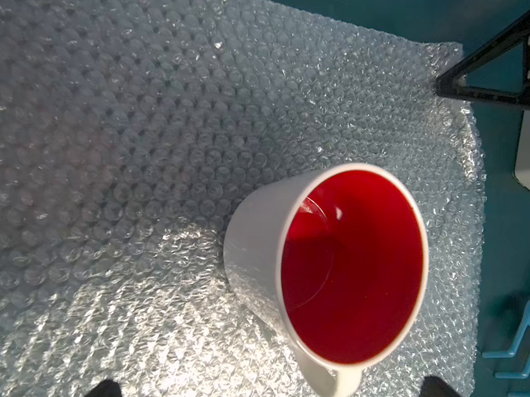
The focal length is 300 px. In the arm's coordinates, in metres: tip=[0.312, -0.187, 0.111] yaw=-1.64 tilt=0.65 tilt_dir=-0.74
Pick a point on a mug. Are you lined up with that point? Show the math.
Mug: pixel (325, 238)
Where the gripper would land, going straight down: (204, 291)
Offset right in the picture ≈ 0.083 m
Offset up in the picture ≈ 0.027 m
Picture right, in the arm's axes = (cos(yaw), sin(yaw)) = (cos(-1.64), sin(-1.64)) = (-0.069, -0.998)
Picture up, in the arm's axes = (-sin(yaw), cos(yaw)) = (0.998, -0.069)
Move = offset right · picture right + offset up · picture up = 0.083 · (-0.069, -0.998) + 0.027 · (0.998, -0.069) = (0.021, -0.085) m
Goal = tip + move = (0.312, -0.187) + (0.021, -0.085) = (0.333, -0.272) m
Length of the move = √(0.021² + (-0.085)²) = 0.088 m
Lined up (within 0.02 m)? 0.088 ≥ 0.02, so no
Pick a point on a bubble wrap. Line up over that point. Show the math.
Bubble wrap: pixel (81, 95)
Where the gripper would land, going straight down: (204, 291)
Offset right in the picture ≈ -0.064 m
Offset up in the picture ≈ 0.101 m
Picture right, in the arm's axes = (cos(yaw), sin(yaw)) = (cos(-1.64), sin(-1.64)) = (-0.069, -0.998)
Picture up, in the arm's axes = (-sin(yaw), cos(yaw)) = (0.998, -0.069)
Move = offset right · picture right + offset up · picture up = -0.064 · (-0.069, -0.998) + 0.101 · (0.998, -0.069) = (0.105, 0.057) m
Goal = tip + move = (0.312, -0.187) + (0.105, 0.057) = (0.417, -0.130) m
Length of the move = √(0.105² + 0.057²) = 0.119 m
Already lined up (within 0.02 m)? 0.119 ≥ 0.02, so no
